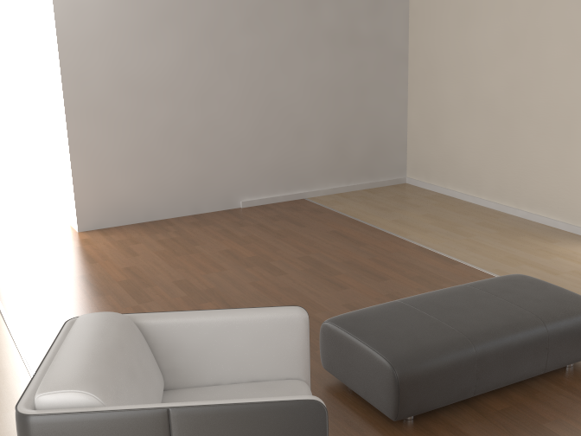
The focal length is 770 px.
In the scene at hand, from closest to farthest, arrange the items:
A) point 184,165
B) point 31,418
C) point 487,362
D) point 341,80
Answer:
point 31,418, point 487,362, point 184,165, point 341,80

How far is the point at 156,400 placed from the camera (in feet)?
8.89

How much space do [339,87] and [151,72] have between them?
1.86 meters

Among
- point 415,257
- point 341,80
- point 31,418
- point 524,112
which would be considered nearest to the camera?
point 31,418

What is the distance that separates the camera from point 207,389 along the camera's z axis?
2919mm

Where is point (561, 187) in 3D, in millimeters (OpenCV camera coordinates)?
(2187, -248, 6137)

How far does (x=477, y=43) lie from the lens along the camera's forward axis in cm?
677

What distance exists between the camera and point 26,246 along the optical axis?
6.14m

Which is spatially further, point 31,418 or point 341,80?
point 341,80

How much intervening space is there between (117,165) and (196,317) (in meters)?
3.88

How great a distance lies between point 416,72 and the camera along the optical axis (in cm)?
760

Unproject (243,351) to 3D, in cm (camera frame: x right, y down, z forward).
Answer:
(-18, 51, 293)

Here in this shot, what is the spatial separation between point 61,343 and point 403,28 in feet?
18.8

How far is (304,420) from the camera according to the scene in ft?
7.35

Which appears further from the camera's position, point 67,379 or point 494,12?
point 494,12

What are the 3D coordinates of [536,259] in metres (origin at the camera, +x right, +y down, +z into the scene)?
(1.76, 0.30, 5.45)

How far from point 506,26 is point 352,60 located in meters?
1.55

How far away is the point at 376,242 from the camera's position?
597 centimetres

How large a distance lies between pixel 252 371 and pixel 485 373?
1.11m

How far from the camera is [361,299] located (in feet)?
15.7

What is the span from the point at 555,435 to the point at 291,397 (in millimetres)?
1527

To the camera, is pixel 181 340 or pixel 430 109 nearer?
pixel 181 340

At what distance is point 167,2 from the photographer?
643cm
